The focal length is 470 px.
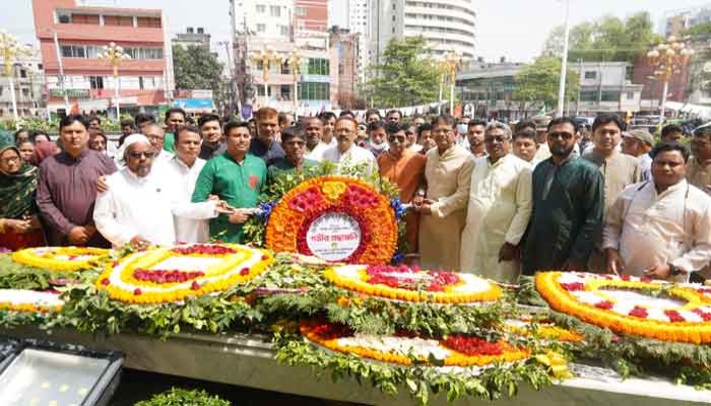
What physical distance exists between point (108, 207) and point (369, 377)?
280cm

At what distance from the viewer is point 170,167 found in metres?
4.25

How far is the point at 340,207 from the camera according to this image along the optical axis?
3730 mm

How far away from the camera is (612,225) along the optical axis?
377cm

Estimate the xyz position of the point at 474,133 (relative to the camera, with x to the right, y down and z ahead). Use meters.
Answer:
(1.44, -0.84, 5.65)

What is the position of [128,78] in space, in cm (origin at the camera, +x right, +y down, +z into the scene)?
(-2029, -1112, 4178)

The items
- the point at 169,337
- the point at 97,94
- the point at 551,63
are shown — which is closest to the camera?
the point at 169,337

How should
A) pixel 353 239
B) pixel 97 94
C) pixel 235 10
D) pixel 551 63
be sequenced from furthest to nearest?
1. pixel 235 10
2. pixel 551 63
3. pixel 97 94
4. pixel 353 239

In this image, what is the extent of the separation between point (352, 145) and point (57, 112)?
4404 cm

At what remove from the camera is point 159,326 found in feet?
8.40

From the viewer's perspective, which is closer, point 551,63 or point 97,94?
point 97,94

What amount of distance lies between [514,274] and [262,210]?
2399mm

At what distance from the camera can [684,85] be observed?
5912 centimetres

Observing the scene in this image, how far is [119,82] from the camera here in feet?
135

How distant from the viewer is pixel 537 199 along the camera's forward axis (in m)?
3.98

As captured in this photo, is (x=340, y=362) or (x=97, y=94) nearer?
(x=340, y=362)

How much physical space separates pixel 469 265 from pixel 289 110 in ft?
145

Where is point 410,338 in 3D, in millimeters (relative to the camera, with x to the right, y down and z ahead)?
(300, 736, 2537)

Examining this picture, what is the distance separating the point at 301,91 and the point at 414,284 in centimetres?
4980

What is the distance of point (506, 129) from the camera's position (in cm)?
431

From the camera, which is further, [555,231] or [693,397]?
[555,231]

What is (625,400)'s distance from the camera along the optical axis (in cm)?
229

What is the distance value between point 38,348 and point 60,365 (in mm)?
193
